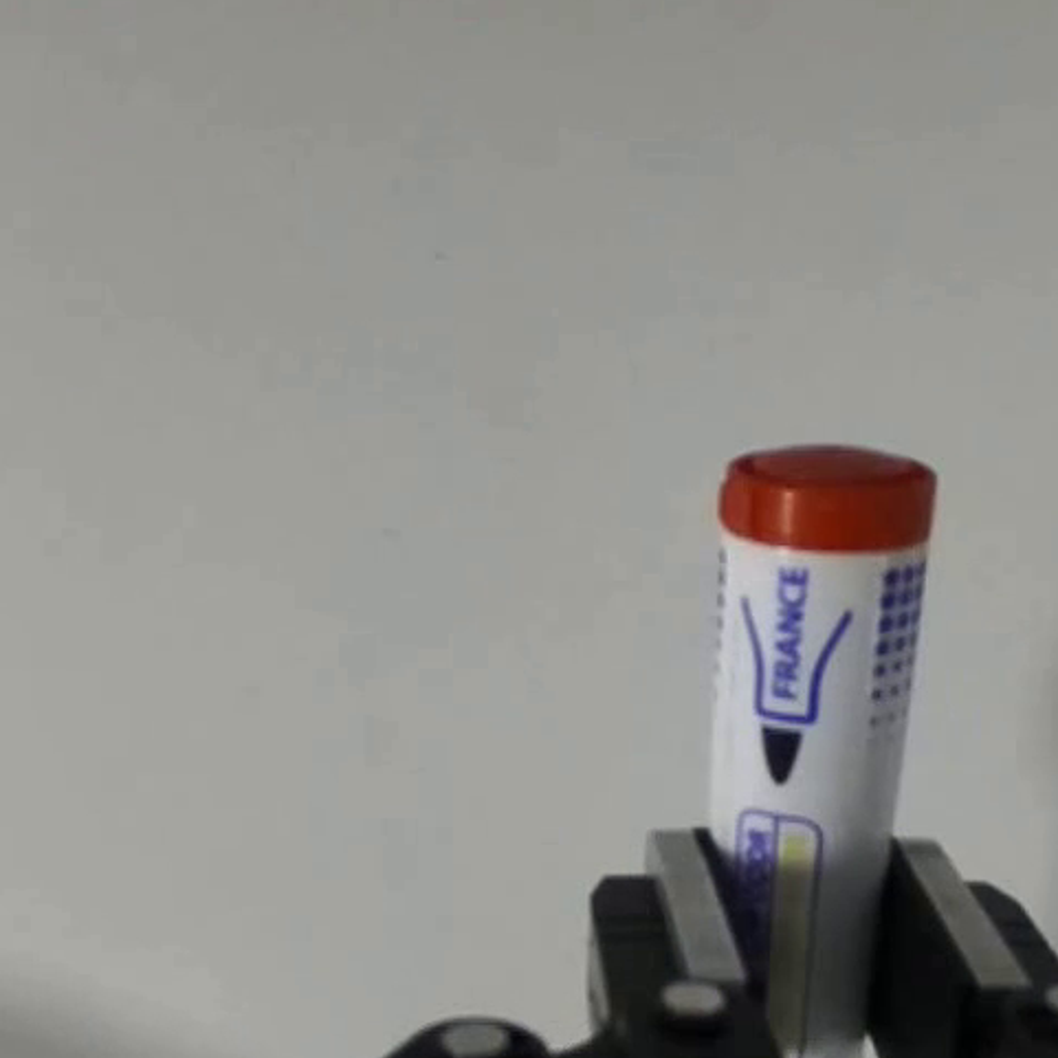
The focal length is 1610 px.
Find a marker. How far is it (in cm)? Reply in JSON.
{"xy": [821, 507], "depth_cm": 14.8}
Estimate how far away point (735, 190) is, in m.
0.20
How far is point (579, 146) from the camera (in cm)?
20.0
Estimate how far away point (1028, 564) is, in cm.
21.7
